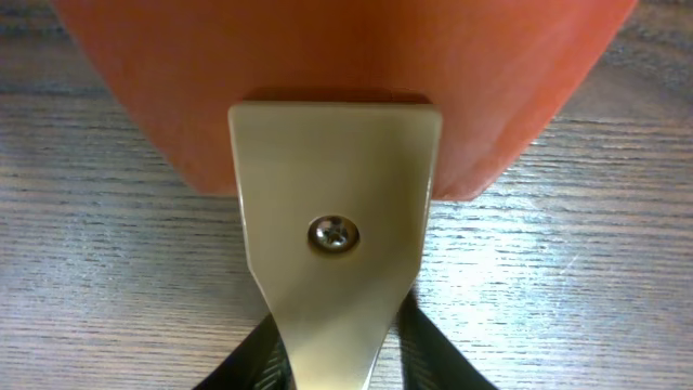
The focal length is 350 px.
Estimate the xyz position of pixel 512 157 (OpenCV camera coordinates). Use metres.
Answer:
(0.030, -0.006, 0.062)

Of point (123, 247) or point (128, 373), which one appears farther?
point (128, 373)

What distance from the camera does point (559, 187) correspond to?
0.079 metres

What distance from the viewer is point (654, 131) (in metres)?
0.074

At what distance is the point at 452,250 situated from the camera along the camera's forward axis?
0.285 ft

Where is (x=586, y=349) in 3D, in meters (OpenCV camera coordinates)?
(0.070, 0.045, 0.101)

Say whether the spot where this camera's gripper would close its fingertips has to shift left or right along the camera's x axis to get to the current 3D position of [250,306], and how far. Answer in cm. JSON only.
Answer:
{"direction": "left", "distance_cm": 2.5}

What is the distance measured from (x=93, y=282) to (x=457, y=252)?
0.095m

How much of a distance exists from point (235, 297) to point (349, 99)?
64 mm

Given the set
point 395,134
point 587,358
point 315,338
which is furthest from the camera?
point 587,358

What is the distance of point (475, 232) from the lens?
3.33 inches

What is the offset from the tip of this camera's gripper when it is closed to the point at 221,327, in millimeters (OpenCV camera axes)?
(-34, 3, 4)

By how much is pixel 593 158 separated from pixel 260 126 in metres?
0.071

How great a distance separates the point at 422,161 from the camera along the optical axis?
0.059m

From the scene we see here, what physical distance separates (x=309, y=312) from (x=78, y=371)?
0.287ft

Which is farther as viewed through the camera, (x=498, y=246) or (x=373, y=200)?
(x=498, y=246)

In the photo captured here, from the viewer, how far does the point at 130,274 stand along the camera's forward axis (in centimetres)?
9.1

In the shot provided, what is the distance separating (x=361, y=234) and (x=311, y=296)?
0.018m

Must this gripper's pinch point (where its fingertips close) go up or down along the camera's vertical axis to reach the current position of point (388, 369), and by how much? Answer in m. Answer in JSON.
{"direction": "down", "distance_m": 0.018}

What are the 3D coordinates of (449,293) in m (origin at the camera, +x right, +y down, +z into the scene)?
(0.028, 0.026, 0.092)

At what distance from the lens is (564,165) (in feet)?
0.252

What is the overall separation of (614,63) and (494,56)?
1.32 inches

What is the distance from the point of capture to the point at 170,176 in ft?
0.260

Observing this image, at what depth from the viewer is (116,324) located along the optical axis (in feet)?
0.325

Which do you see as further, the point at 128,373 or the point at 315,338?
the point at 128,373

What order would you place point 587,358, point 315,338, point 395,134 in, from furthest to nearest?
point 587,358 → point 315,338 → point 395,134

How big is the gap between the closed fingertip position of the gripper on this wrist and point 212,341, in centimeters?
3.9
